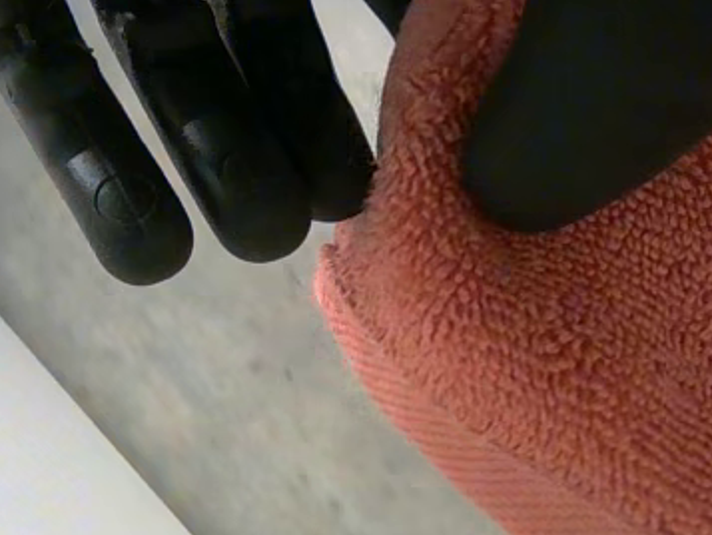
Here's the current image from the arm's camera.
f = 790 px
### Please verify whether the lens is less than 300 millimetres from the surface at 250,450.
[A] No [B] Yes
A

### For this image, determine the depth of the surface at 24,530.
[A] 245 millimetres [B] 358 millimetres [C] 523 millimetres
C

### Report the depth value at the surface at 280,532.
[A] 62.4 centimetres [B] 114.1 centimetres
A

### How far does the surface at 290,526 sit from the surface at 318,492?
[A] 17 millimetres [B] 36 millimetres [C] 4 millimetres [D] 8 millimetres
B

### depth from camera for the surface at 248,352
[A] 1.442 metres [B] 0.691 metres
B

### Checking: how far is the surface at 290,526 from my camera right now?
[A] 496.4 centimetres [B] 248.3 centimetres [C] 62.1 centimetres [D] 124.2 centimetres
C

